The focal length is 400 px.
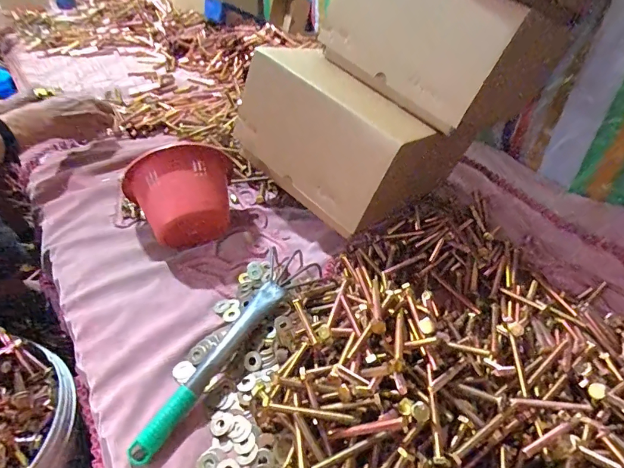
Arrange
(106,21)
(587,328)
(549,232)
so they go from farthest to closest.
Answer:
1. (106,21)
2. (549,232)
3. (587,328)

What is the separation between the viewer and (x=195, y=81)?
1.17 meters

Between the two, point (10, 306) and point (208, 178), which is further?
point (10, 306)

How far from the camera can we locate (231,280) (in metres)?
0.64

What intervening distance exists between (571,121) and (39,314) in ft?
4.02

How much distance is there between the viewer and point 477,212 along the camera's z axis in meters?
0.83

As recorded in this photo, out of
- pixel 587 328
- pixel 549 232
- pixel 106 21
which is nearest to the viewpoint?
pixel 587 328

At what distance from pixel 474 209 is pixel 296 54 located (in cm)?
47.2

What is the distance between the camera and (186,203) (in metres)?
0.60

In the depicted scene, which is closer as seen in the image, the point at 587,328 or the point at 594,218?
the point at 587,328

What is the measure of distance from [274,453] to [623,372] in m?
0.43

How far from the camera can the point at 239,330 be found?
0.53 meters

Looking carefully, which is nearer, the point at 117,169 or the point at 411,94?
the point at 411,94

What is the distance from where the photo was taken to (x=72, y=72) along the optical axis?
42.96 inches

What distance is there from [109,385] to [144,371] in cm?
4.2

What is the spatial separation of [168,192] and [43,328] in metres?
0.54

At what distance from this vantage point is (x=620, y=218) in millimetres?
824

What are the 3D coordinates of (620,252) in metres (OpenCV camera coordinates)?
(0.577, 0.035, 0.748)

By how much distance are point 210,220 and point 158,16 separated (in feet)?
4.26

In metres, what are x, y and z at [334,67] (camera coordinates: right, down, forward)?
(0.038, -0.286, 0.688)

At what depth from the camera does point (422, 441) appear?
422mm

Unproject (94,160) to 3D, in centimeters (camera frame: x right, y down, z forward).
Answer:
(-46.2, -15.7, 85.2)

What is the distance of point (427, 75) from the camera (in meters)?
0.62
